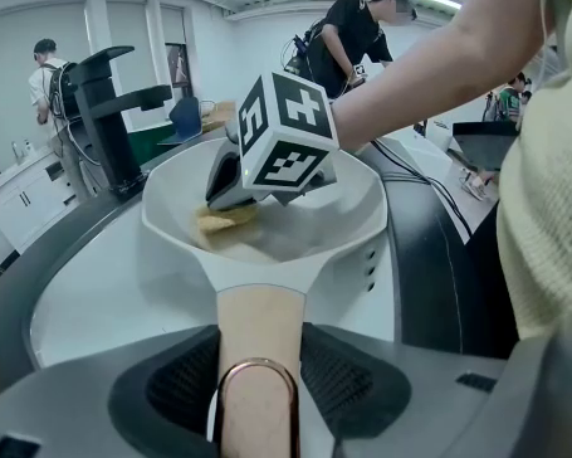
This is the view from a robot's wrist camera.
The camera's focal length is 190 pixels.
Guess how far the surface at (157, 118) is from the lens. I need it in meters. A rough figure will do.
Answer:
Estimated at 2.47m.
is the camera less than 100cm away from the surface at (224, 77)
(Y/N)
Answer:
N.
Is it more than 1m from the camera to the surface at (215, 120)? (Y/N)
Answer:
Y.
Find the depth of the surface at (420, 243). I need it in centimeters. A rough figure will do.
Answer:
Approximately 17cm.
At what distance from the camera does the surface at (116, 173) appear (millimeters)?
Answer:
Looks like 200mm.
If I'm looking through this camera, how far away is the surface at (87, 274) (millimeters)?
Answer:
134mm or so.
